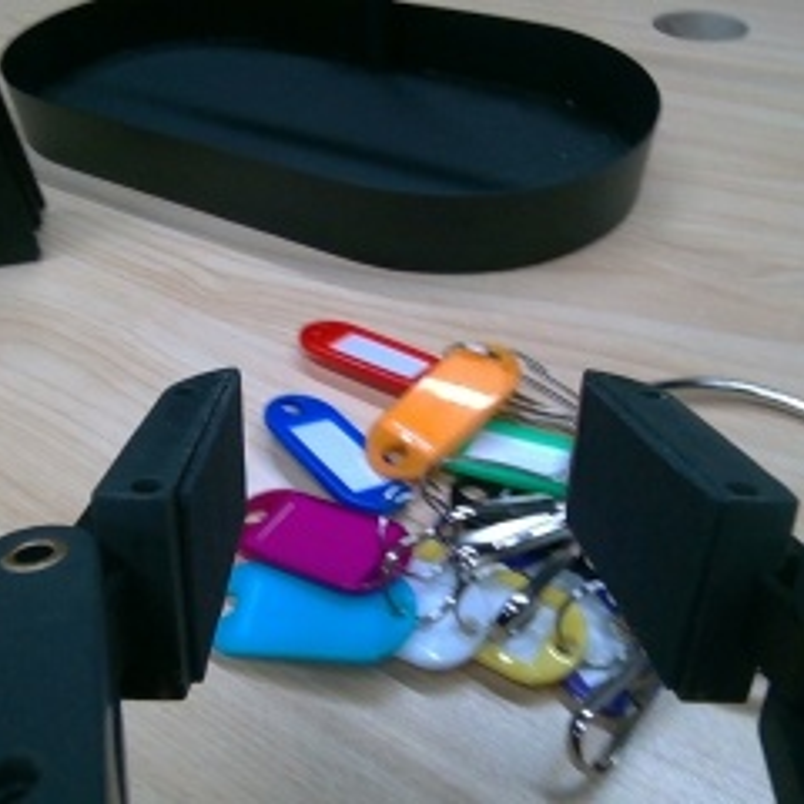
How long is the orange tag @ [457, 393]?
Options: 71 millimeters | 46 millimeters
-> 46 millimeters
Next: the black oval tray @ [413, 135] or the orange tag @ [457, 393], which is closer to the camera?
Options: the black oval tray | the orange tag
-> the orange tag
